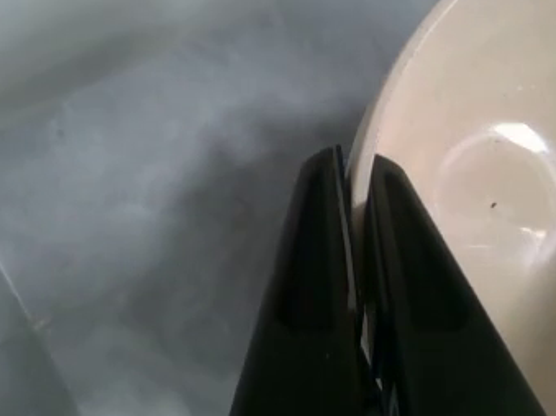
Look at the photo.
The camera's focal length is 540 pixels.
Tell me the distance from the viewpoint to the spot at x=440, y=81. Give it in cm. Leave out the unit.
13.8
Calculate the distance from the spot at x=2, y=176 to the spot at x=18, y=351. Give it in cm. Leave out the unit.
21.7
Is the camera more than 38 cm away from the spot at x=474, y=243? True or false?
false
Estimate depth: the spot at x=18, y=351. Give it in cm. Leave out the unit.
66.4
